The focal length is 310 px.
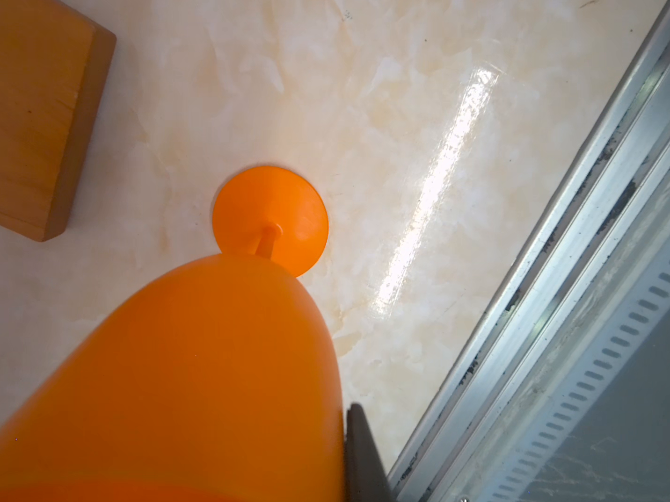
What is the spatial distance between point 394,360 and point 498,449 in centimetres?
13.5

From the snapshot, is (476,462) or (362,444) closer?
(362,444)

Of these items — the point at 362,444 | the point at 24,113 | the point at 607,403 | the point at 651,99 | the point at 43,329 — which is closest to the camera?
the point at 362,444

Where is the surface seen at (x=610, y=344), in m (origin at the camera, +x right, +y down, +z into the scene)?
(0.218, 0.069, 0.247)

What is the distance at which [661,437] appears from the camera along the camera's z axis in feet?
0.92

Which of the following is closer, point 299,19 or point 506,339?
point 299,19

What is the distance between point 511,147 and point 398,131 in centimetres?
7.3

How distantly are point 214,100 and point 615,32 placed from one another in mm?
234

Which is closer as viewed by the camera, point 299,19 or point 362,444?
point 362,444

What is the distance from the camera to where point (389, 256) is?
220 millimetres

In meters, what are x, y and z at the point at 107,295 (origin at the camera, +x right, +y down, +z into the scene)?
(-0.160, 0.029, 0.225)

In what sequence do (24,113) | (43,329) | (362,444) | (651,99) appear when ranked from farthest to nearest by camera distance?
(43,329)
(651,99)
(24,113)
(362,444)

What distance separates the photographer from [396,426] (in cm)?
27.5

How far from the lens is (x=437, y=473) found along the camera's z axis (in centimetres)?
29.5

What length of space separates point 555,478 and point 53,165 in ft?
1.49

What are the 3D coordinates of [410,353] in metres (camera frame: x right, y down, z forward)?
(0.059, 0.075, 0.248)

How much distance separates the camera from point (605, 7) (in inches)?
6.72

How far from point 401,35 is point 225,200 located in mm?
138

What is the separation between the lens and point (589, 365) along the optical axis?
9.97 inches

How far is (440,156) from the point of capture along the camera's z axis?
0.646ft

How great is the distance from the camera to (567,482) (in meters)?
0.30

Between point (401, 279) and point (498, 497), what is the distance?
0.24m

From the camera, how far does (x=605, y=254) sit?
223mm
